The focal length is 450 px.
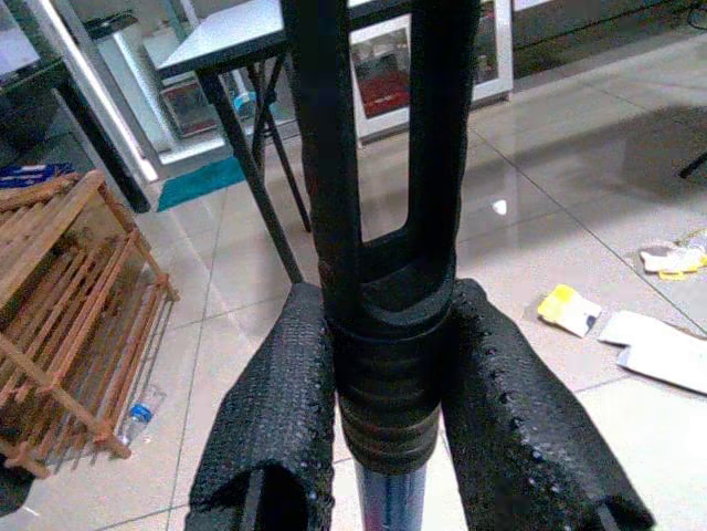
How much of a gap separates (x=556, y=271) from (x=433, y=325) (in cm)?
105.7

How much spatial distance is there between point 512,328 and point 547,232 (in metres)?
1.160

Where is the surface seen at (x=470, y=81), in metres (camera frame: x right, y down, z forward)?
(0.017, -0.026, 0.064)

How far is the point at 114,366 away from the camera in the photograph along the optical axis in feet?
3.797

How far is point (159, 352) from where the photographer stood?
118.9cm

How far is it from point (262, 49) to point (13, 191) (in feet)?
3.062

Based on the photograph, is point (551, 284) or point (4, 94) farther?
point (4, 94)

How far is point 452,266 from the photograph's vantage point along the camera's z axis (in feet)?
0.252

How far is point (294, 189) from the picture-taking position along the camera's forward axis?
1.351 m

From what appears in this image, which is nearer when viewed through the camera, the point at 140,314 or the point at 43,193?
the point at 43,193

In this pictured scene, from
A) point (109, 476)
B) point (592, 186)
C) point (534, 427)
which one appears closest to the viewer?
point (534, 427)

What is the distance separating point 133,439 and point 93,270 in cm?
45.5

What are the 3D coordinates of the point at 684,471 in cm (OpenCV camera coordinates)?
(49.5, 31.6, 66.6)

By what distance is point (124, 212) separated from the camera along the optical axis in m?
1.193

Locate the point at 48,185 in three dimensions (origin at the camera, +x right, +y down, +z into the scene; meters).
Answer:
(-0.741, -0.181, 1.074)

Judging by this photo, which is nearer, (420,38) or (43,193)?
(420,38)

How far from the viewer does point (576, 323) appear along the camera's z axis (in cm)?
89.0

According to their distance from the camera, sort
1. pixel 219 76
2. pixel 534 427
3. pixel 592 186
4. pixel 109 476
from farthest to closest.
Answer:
pixel 592 186 > pixel 109 476 > pixel 219 76 > pixel 534 427

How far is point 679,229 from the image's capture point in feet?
3.353

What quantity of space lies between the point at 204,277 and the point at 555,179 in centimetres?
110.1

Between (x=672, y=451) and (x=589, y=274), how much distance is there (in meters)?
0.406

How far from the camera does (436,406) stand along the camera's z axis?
0.091 metres

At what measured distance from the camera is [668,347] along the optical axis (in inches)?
31.60
